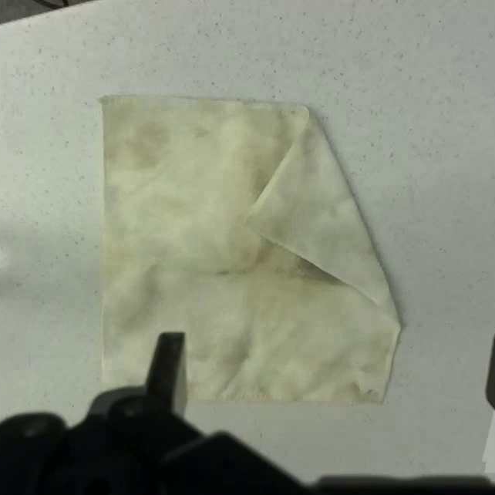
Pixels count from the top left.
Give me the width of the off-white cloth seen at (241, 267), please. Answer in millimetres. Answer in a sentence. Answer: Measured across, the off-white cloth seen at (241, 267) comes to 245 mm.
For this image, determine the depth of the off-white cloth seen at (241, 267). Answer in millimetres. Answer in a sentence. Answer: The z-distance from the camera to the off-white cloth seen at (241, 267) is 516 mm.
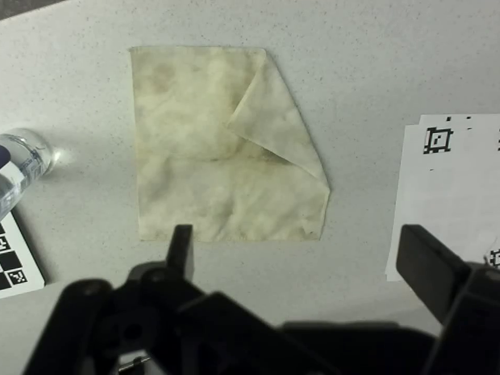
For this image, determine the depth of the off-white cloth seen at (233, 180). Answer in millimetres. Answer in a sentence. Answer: The z-distance from the camera to the off-white cloth seen at (233, 180) is 556 mm.
